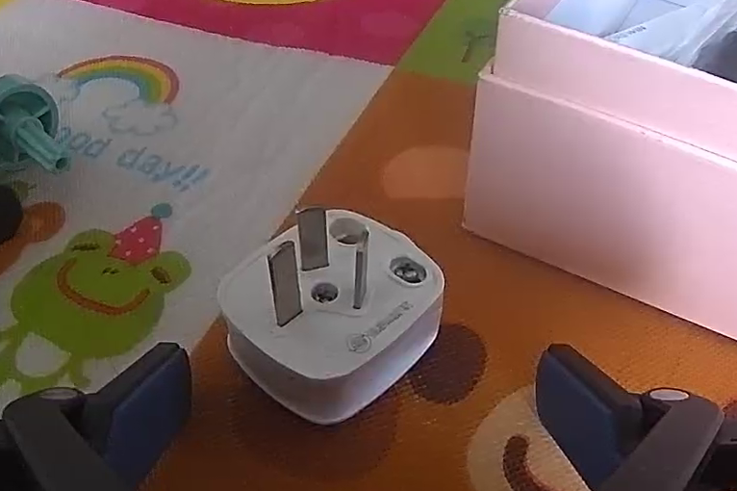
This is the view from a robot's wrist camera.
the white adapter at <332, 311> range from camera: 5.3 inches
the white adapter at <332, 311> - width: 1.7 inches
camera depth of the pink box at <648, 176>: 6.1 inches
